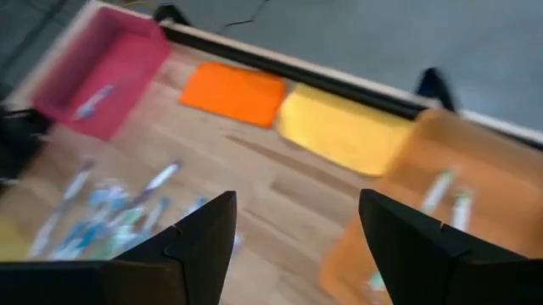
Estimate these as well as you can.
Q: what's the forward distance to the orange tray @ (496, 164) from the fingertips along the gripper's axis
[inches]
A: ~8.5 inches
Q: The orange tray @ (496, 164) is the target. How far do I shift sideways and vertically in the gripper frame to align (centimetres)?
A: right by 26.2 centimetres, down by 7.7 centimetres
